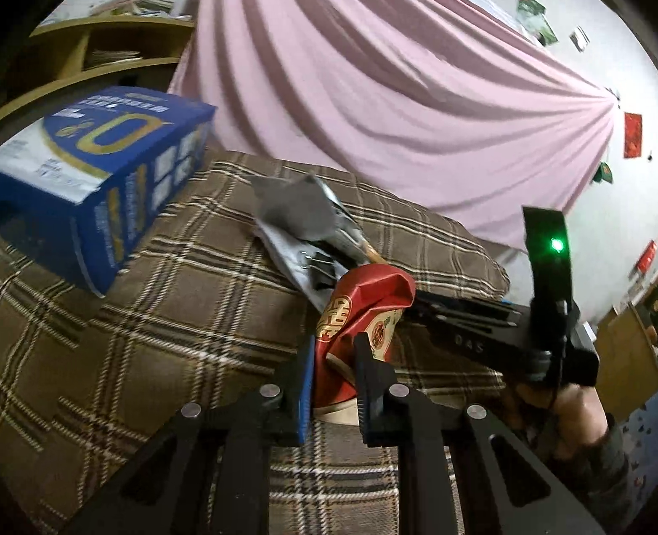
What's the depth to the spot at pixel 369,58? (Unit: centimetres)
61.7
Which is closer: the spot at pixel 363,225, the spot at pixel 438,81?
spot at pixel 363,225
what is distance of the spot at pixel 433,303 to the camera
(Unit: centimetres)
19.1
How far back from the lens is the spot at pixel 192,198? (Unit: centimetres)
20.4
I want the one farther from the camera, the spot at pixel 245,126 or the spot at pixel 521,176.
spot at pixel 521,176
